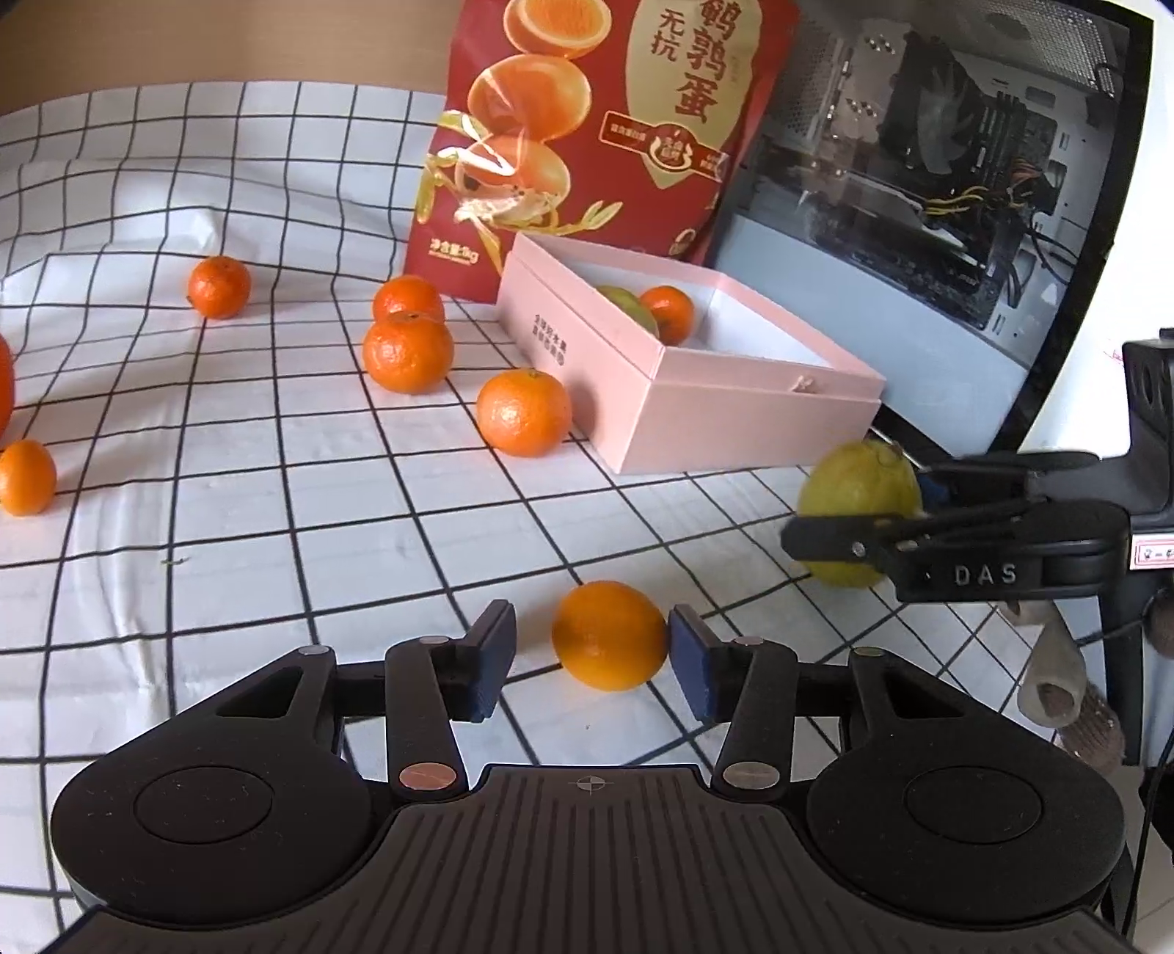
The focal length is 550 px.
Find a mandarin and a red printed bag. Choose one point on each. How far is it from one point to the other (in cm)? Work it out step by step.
Mandarin: at (523, 413), depth: about 23.8 cm
Red printed bag: at (588, 133), depth: about 34.7 cm
Gap in the image plane: about 23.1 cm
Depth gap = 34.7 - 23.8 = 10.9 cm
Distance = sqrt(gap in the image plane^2 + depth gap^2) = sqrt(23.1^2 + 10.9^2) = 25.5 cm
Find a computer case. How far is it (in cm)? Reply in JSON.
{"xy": [925, 177], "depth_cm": 33.7}
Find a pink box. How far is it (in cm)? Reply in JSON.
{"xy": [742, 423], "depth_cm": 28.1}
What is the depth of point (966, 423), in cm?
31.0
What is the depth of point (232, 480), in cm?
18.6
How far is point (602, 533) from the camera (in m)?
0.23
